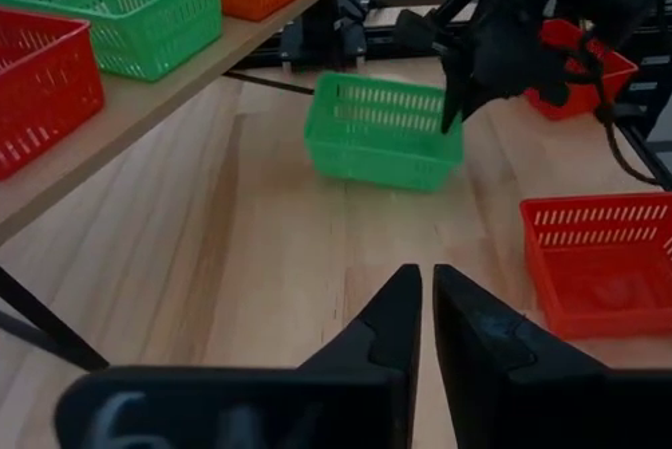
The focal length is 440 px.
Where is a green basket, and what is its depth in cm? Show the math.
Position in the image: (370, 105)
Opposite edges: (308, 120), (463, 144)
Apparent span = √((463 − 308)² + (144 − 120)²) = 157 px
Actual span ≈ 17.0 cm
Depth = focal length × actual span ÷ apparent span = 440 × 17.0 ÷ 157 = 47.6 cm
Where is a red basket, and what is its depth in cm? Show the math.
Position in the image: (640, 272)
Opposite edges: (643, 194), (651, 332)
Apparent span = √((651 − 643)² + (332 − 194)²) = 138 px
Actual span ≈ 11.5 cm
Depth = focal length × actual span ÷ apparent span = 440 × 11.5 ÷ 138 = 36.7 cm
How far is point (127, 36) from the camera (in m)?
0.30
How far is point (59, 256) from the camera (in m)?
0.41
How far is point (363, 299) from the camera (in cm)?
37.2
